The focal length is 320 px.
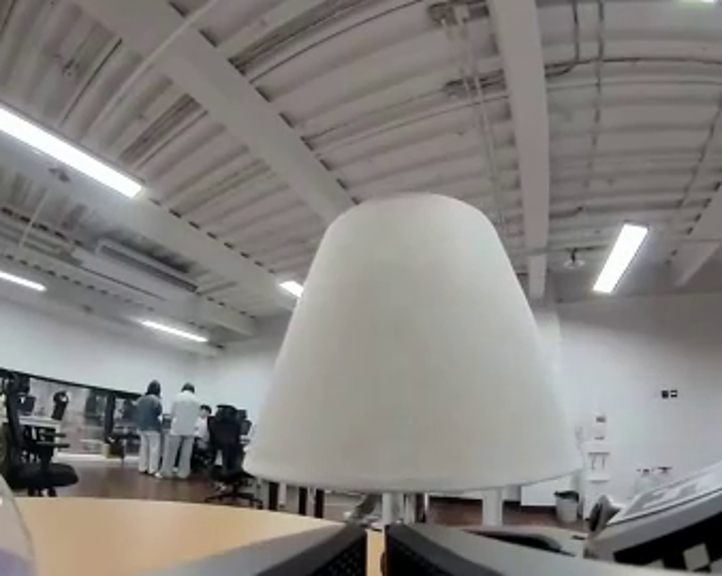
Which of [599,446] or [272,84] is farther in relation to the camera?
[599,446]

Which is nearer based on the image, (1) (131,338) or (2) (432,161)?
(2) (432,161)

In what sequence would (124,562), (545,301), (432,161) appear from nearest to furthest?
(124,562), (432,161), (545,301)

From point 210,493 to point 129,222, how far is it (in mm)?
2917

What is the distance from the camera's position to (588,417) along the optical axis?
2651 mm

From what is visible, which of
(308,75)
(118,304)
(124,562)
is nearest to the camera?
(124,562)

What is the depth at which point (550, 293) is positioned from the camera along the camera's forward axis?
3469 mm

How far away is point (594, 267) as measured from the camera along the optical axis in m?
3.308

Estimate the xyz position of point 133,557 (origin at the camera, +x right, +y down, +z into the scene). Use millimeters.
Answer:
(-359, 389, 317)

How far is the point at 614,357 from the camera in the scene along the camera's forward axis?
2923 mm

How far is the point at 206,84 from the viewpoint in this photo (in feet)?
5.127

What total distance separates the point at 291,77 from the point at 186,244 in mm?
1949

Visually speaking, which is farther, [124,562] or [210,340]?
[210,340]

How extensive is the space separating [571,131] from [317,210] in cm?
191.3

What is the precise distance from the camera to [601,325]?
312.2 cm

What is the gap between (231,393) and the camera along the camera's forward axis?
4.432 meters

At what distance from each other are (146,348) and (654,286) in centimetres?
700.0

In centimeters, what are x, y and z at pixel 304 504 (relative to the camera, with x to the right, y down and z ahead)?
(-50.7, 185.0, 233.0)

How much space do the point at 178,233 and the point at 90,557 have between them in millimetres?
3166

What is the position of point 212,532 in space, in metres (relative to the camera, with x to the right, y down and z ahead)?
(-0.298, 0.460, 0.472)

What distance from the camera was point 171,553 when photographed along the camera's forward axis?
14.29 inches

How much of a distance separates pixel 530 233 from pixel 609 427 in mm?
2073

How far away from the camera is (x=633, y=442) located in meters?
2.463
